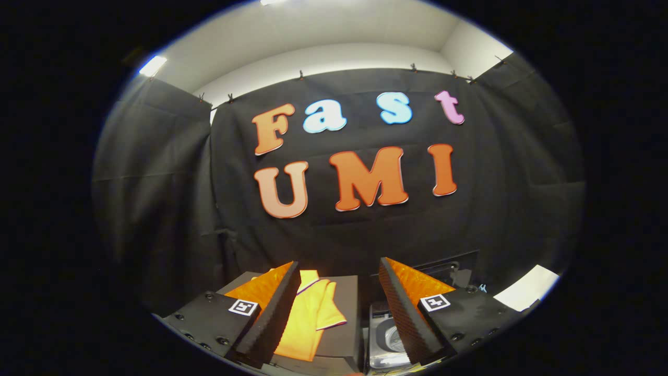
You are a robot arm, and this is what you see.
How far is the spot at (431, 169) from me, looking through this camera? 0.800 m.
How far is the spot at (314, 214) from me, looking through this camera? 0.850 m.
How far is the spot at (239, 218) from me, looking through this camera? 0.898 m.
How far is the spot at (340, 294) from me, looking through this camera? 0.369 m.
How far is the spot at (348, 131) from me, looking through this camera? 0.849 m.
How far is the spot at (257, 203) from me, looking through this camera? 0.887 m.
